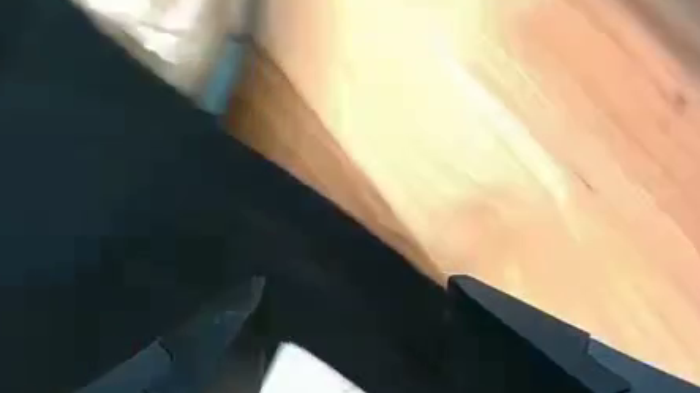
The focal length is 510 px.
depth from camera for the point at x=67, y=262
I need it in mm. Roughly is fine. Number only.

199

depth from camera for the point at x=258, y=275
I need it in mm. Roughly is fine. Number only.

177

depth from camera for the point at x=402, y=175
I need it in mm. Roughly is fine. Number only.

164

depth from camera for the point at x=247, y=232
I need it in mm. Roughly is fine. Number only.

180

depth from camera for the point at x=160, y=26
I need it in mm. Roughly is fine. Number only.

197

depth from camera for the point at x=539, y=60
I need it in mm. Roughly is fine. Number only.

154

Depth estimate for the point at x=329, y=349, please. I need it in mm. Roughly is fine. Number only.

166

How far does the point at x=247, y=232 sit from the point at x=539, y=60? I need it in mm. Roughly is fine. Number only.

108

